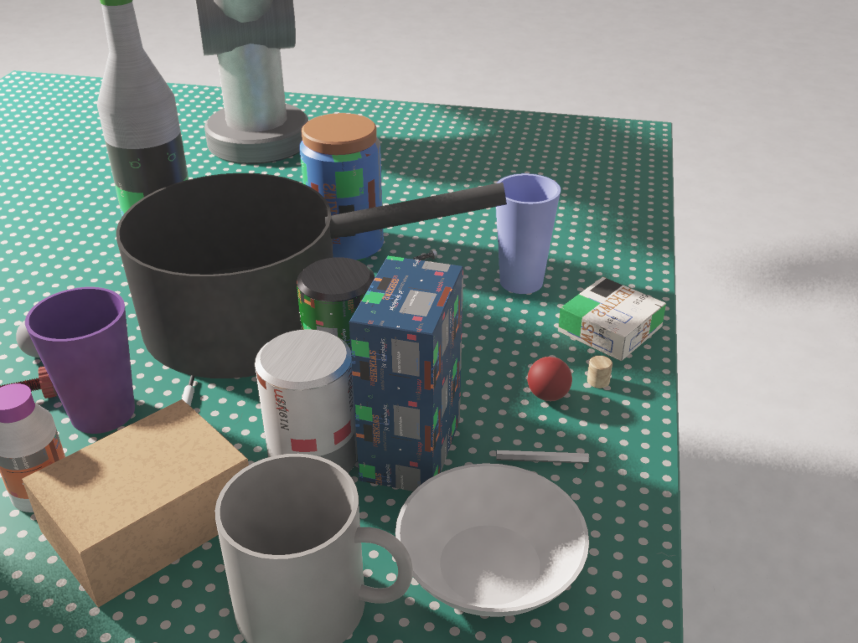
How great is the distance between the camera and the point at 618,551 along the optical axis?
680 millimetres

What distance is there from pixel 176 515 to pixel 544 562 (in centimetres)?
26.8

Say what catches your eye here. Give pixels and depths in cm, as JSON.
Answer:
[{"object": "cylinder", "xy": [599, 372], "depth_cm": 82.4}, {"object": "jar", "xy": [345, 173], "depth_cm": 94.6}]

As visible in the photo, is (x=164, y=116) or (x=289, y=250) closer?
(x=164, y=116)

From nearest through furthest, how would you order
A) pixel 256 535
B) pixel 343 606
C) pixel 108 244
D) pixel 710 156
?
pixel 343 606
pixel 256 535
pixel 108 244
pixel 710 156

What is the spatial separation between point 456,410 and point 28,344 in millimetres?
409

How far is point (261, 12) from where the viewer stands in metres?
1.120

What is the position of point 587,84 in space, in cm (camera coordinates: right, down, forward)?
(63.8, -95.4, 364.6)

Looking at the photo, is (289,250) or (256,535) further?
(289,250)

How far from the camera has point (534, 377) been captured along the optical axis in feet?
2.631

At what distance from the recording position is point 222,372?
2.766 feet

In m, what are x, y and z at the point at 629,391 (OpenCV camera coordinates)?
(0.184, 0.064, 0.832)

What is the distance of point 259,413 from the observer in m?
0.808

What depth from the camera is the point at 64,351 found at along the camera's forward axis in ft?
2.366

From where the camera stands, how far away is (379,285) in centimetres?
68.3

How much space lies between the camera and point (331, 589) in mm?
579

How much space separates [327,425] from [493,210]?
0.496m

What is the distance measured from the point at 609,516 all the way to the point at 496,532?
0.092m
